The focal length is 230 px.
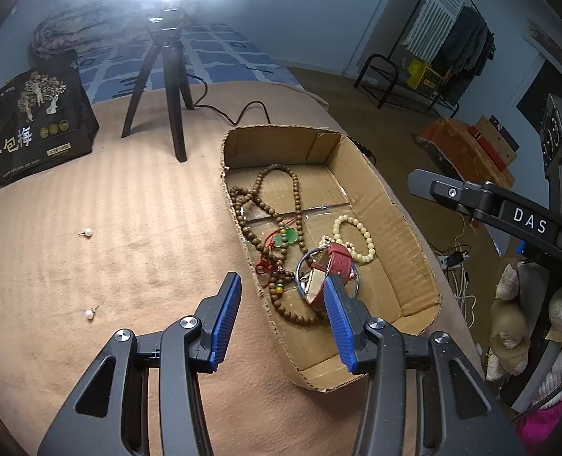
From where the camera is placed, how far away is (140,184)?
0.24m

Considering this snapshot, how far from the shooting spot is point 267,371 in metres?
0.18

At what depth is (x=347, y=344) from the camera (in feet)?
0.24

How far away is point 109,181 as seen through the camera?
0.742ft

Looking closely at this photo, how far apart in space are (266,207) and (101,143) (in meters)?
0.28

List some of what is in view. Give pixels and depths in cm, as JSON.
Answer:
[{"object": "bed", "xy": [113, 217], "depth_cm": 20.7}]

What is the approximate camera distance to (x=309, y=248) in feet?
0.82

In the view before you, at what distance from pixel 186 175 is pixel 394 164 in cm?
111.0

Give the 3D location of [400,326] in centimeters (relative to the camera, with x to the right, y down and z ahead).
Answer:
(12.9, 10.7, 20.6)

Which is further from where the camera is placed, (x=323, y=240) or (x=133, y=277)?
(x=323, y=240)

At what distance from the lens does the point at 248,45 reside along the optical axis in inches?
27.02

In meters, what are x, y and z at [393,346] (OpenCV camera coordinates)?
(0.039, 0.041, 0.065)

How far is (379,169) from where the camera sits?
3.262 feet

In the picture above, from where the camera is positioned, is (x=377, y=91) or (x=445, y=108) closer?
(x=377, y=91)

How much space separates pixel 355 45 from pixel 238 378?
2.22 metres

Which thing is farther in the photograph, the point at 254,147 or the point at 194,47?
the point at 194,47

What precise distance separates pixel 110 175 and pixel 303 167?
26.8cm

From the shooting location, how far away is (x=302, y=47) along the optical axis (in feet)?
4.44
